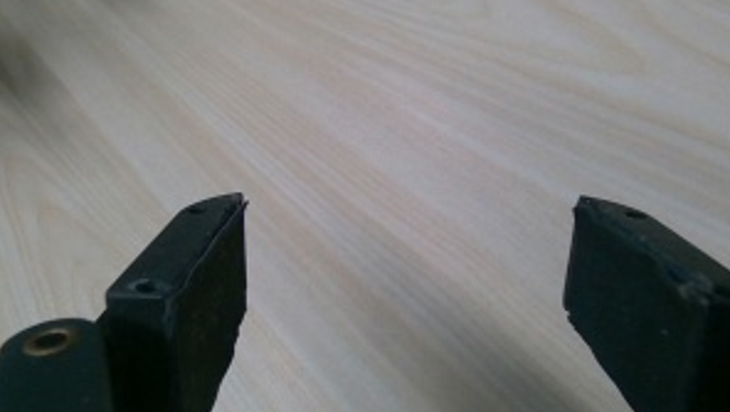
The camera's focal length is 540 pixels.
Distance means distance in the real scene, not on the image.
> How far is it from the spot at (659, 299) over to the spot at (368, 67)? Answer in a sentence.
They're about 14.1 cm apart.
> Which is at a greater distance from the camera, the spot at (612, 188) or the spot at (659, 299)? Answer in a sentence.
The spot at (612, 188) is deeper.
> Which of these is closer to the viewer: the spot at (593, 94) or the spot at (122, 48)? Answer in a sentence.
I'd say the spot at (593, 94).
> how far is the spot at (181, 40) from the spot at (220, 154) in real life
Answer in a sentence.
The distance is about 7.5 cm.
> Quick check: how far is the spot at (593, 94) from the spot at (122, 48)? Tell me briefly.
20.7 cm
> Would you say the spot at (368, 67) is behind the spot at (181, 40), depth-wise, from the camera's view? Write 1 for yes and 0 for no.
0
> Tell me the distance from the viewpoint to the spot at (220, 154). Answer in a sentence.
Its depth is about 19.6 cm.
